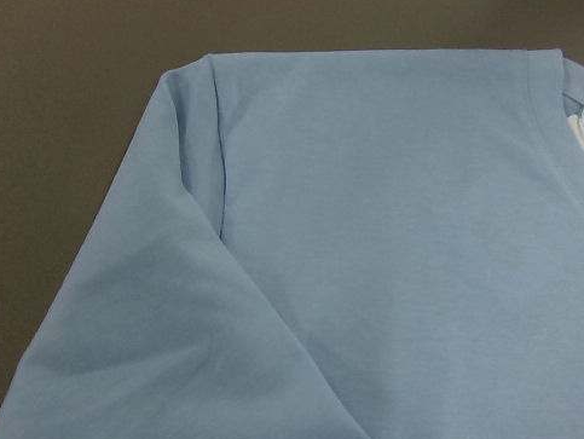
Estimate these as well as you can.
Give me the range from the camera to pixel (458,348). 20.2cm
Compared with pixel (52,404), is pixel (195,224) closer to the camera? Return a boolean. false
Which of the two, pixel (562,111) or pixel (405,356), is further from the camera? pixel (562,111)
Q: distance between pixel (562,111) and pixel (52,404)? 23.8cm
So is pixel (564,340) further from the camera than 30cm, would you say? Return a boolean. false
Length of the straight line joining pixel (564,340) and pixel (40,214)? 20.1cm
